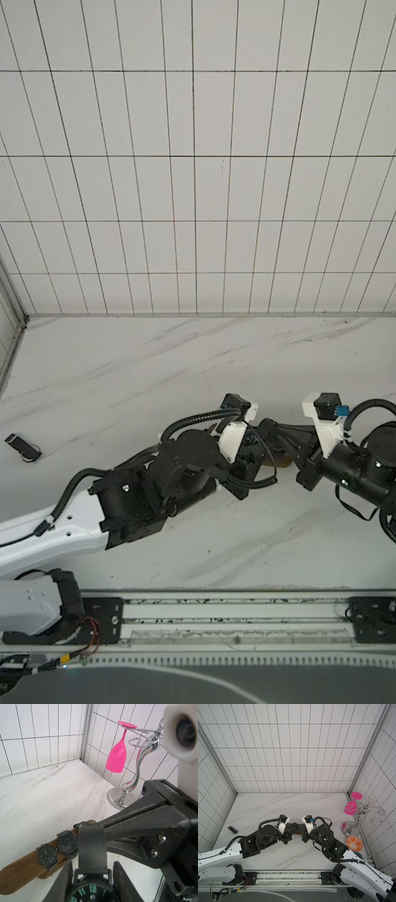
1. Determine the axial distance between the fingertips and the stand near (19,872).
1: 0.12m
2: 0.07m
3: 0.05m
4: 0.03m
2
2. For this image, determine the depth of the black watch near (91,891).
1: 0.03m
2: 0.07m
2
3. Can you confirm the stand near (19,872) lies to the right of the end effector?
1: No
2: Yes
1
4. From the hand camera, give the stand near (19,872)'s vertical offset from the gripper centerline.
1: 0.12m up
2: 0.12m down
2
